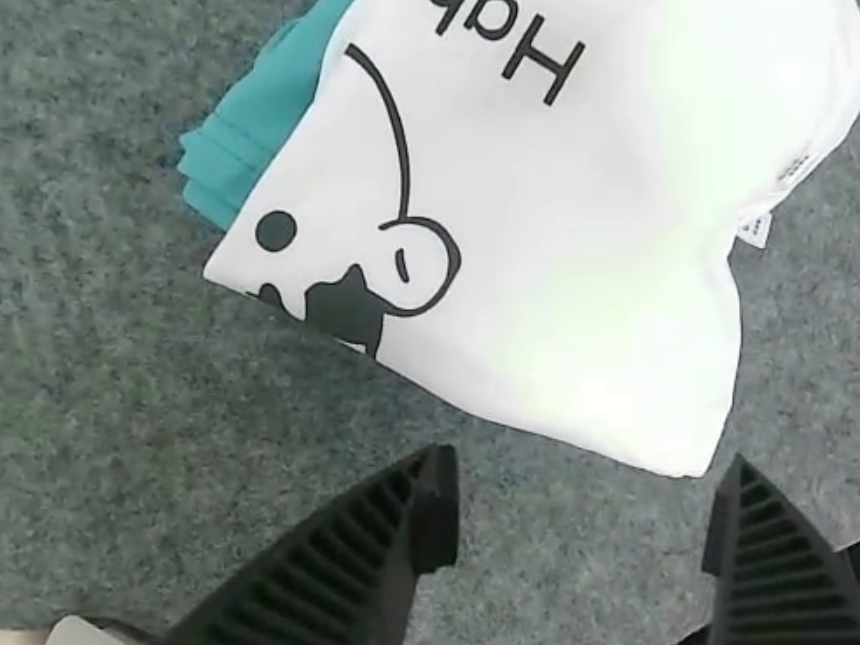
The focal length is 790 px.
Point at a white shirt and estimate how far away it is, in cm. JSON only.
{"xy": [600, 184], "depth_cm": 21.8}
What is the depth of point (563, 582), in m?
0.288
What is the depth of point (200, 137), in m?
0.218
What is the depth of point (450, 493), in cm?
12.4
